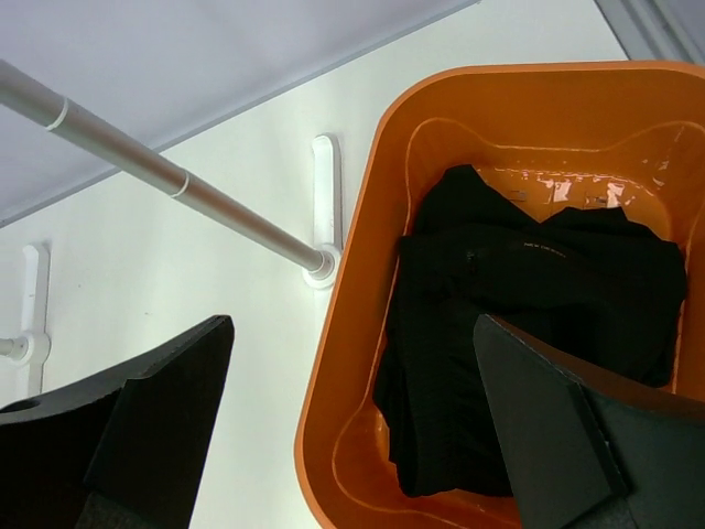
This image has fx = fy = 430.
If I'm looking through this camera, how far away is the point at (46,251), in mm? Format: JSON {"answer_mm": 738}
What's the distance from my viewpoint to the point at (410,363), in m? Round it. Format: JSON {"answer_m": 0.36}
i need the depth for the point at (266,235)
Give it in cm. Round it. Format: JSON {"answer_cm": 40}
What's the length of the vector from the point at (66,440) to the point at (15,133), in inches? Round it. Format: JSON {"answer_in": 31}
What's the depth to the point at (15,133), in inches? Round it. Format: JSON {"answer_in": 25}
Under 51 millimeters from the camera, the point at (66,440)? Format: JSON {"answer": false}
